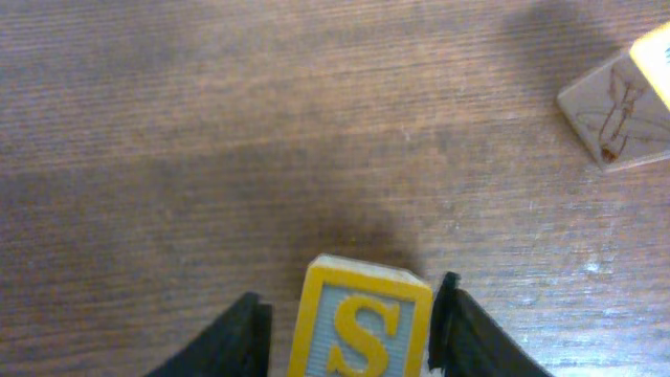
Could you check if point <104, 185> is closer to the camera than 20 centimetres? yes
Between point <657, 199> and point <586, 244>, how far is it in centimeters? No need to be exact. Tell me briefly. approx 3 centimetres
Given 10 centimetres, is point <209, 336> nearer the camera than that? yes
Distance of point <359, 227> relative to point <104, 185> in centimeters? No need to be exact. Tell me briefly. Looks like 9 centimetres.
depth from camera for point <396, 84>
[centimeters] No need to be exact. Tell me briefly. I'd say 12 centimetres.
Guess how far point <359, 227> is from the lens. [centimeters] No need to be exact. Tell me briefly. About 11 centimetres.
